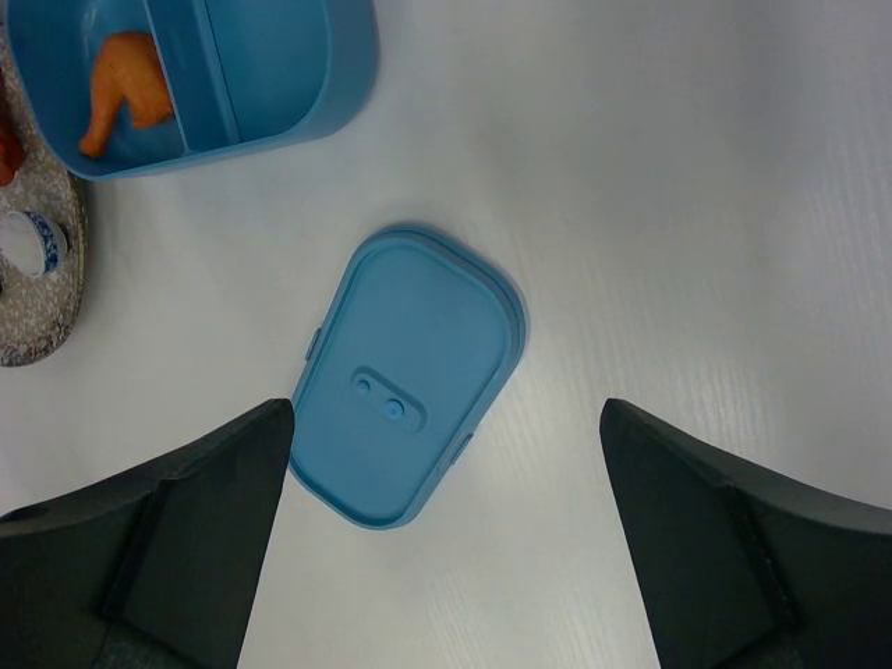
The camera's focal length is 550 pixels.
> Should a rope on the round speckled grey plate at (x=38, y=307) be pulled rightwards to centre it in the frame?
yes
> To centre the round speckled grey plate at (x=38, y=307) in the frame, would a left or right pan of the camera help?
left
